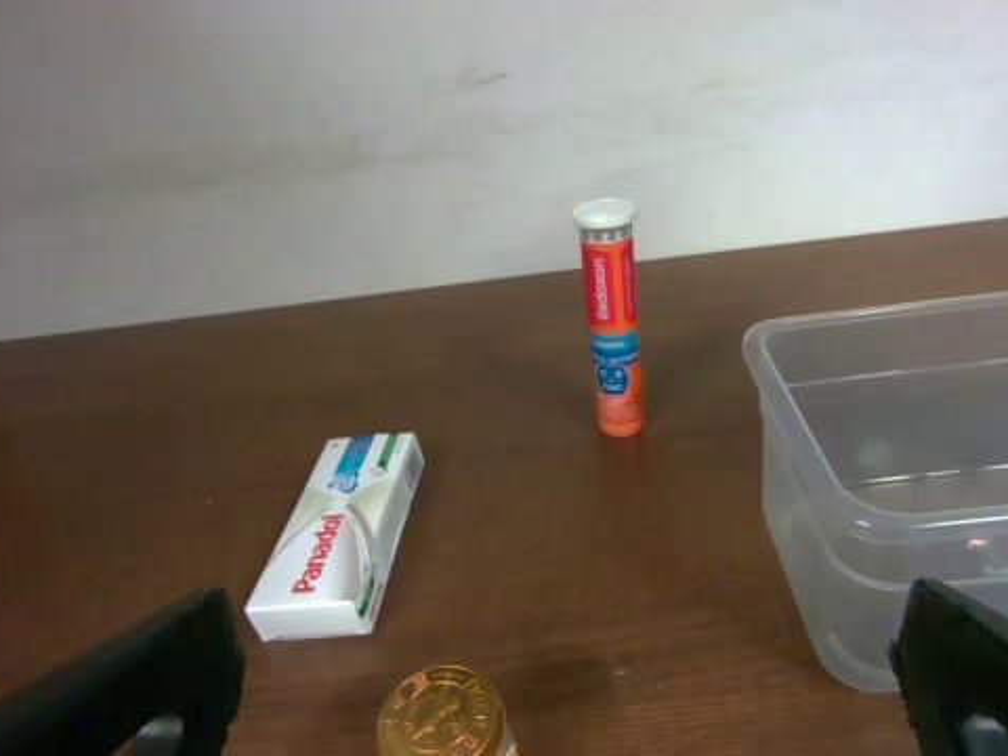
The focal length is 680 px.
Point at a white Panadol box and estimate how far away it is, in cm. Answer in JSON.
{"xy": [318, 591], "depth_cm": 29.4}
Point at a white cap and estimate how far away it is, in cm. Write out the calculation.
Location: (607, 213)
Endpoints: (574, 214), (635, 214)
Apparent span = 635 − 574 = 61 px
Real span ≈ 3.0 cm
Distance from the camera = focal length × real span ÷ apparent span = 680 × 3.0 ÷ 61 = 33.4 cm
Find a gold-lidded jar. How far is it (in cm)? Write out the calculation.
Location: (444, 721)
Endpoints: (383, 710), (502, 710)
Apparent span = 502 − 383 = 119 px
Real span ≈ 3.8 cm
Distance from the camera = focal length × real span ÷ apparent span = 680 × 3.8 ÷ 119 = 21.7 cm
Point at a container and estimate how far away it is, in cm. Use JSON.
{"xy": [1004, 429], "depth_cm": 34.1}
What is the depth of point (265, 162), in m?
0.561
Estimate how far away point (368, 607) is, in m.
0.302
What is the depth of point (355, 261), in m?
0.609
